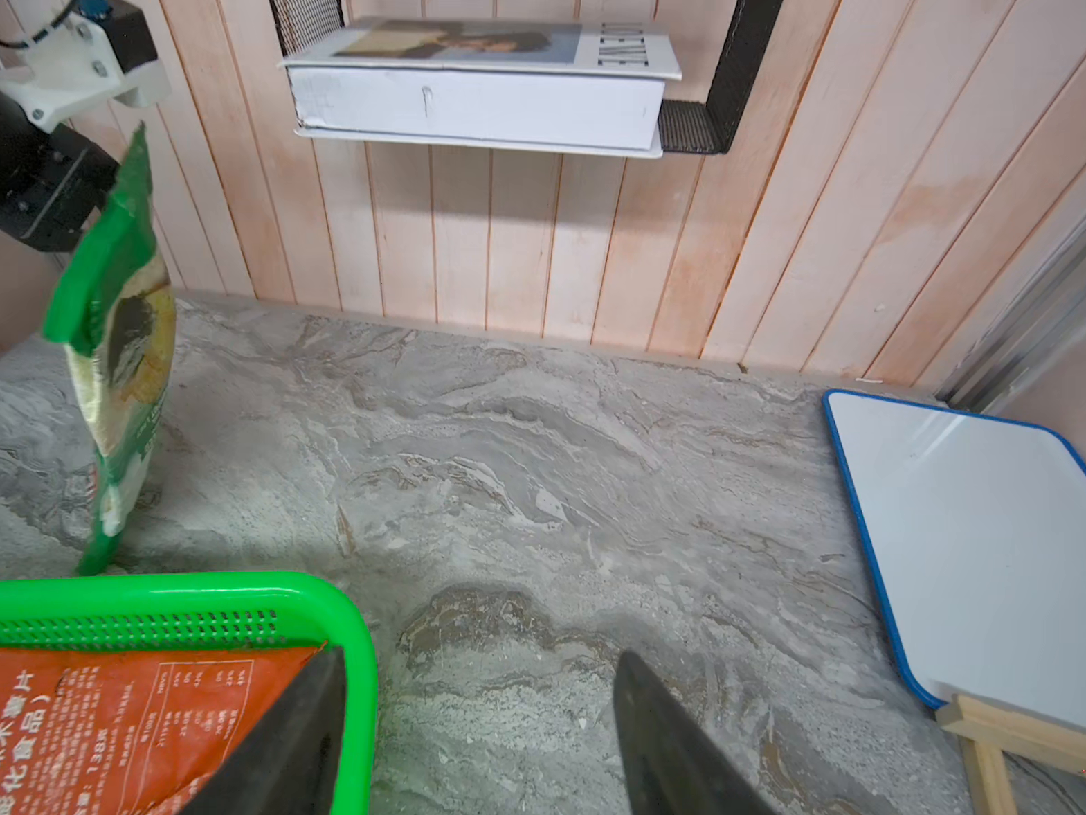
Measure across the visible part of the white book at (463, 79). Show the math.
Actual span ≈ 25.6 cm
Edges: (287, 70), (663, 91)
Span in the image = sqrt((663 - 287)^2 + (91 - 70)^2) = 377 px
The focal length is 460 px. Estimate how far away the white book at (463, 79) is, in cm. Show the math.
Distance from the camera = focal length * actual span / span in the image = 460 * 25.6 / 377 = 31.2 cm
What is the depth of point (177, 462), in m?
0.469
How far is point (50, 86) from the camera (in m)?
0.262
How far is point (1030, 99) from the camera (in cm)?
39.5
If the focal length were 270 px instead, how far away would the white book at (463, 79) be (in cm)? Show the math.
Distance from the camera = focal length * actual span / span in the image = 270 * 25.6 / 377 = 18.3 cm
